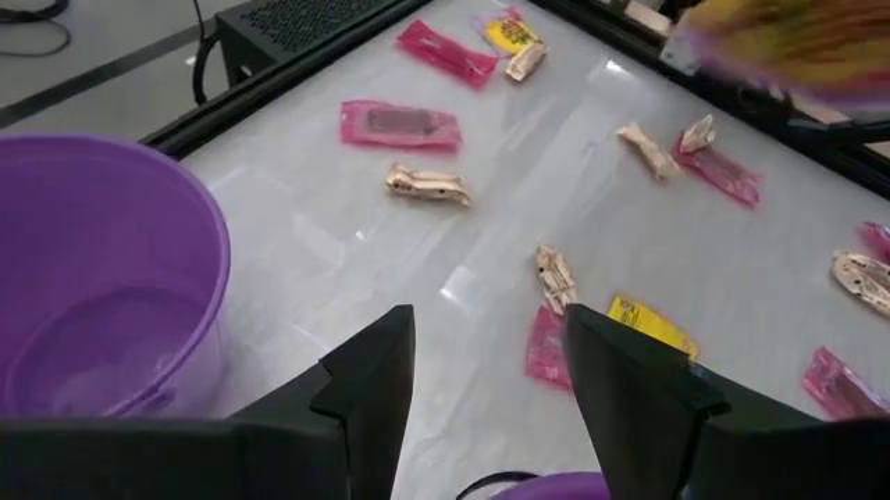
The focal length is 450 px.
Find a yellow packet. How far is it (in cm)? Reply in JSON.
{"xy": [629, 311], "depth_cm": 36.9}
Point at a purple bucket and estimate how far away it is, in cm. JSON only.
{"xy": [116, 235], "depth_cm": 24.8}
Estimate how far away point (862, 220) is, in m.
0.529
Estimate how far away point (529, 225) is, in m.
0.400
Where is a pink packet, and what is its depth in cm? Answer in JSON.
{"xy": [424, 43], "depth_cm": 50.6}
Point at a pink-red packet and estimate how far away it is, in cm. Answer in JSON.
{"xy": [378, 122], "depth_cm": 41.9}
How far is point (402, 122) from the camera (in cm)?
42.7
